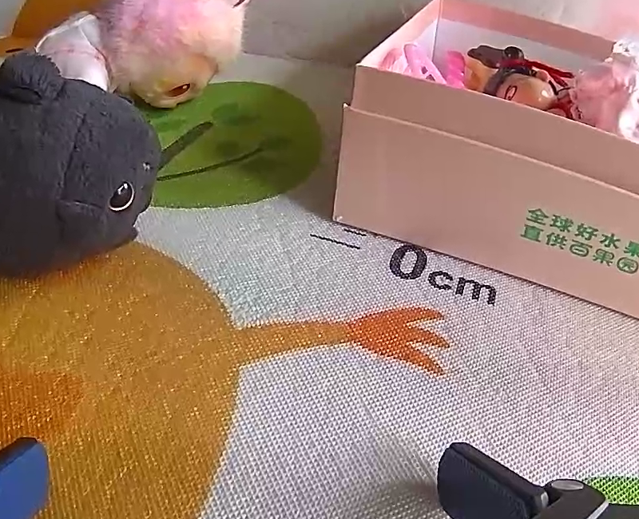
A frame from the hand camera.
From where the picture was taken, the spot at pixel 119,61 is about 11.4 inches away.
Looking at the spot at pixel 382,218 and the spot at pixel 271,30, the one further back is the spot at pixel 271,30.
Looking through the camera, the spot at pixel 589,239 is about 8.2 inches away.
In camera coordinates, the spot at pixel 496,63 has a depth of 12.7 inches.
